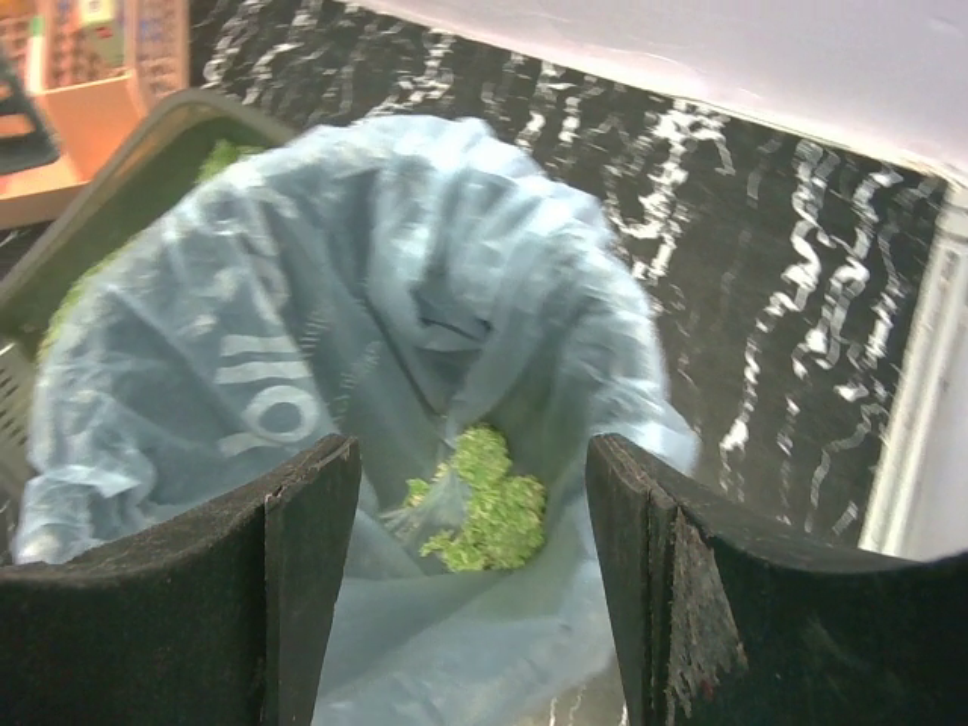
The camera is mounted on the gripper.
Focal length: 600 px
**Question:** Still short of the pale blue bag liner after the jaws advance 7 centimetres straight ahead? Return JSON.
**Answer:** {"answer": true}

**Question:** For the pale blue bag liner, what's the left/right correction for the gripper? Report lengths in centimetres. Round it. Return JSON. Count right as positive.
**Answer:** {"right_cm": -4}

